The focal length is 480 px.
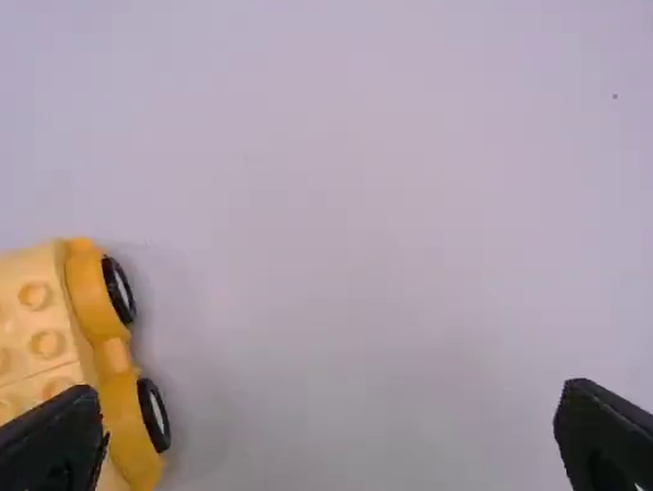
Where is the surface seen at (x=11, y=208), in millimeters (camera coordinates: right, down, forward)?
(-133, -16, 200)

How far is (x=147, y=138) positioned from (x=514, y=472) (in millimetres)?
217

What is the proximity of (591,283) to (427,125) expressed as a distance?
0.112 m

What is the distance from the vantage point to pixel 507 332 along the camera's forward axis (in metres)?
0.218

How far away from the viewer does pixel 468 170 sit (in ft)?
0.783

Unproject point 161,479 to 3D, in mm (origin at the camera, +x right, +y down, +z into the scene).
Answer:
(-62, 88, 182)

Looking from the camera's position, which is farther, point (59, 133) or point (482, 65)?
point (482, 65)

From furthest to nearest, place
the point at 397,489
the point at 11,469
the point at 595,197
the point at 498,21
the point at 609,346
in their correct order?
the point at 498,21 > the point at 595,197 > the point at 609,346 > the point at 397,489 > the point at 11,469

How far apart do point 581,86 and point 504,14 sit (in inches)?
2.37

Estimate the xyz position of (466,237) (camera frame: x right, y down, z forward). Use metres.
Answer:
(0.067, -0.004, 0.228)

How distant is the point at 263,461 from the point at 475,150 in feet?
0.573

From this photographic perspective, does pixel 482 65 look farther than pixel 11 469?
Yes

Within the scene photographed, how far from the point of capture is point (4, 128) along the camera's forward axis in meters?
0.209

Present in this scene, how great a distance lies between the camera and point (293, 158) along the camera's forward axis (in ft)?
0.741

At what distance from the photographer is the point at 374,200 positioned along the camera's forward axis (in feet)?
0.742

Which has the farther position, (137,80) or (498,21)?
(498,21)

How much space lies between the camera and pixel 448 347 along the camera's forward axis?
21.2 cm

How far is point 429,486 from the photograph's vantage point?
0.195 meters

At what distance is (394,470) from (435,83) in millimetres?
187

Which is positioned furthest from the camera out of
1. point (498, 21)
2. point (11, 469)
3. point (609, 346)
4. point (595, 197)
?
point (498, 21)

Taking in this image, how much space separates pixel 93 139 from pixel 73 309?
89 mm

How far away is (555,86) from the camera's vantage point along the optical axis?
0.262 meters

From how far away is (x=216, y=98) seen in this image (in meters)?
0.228
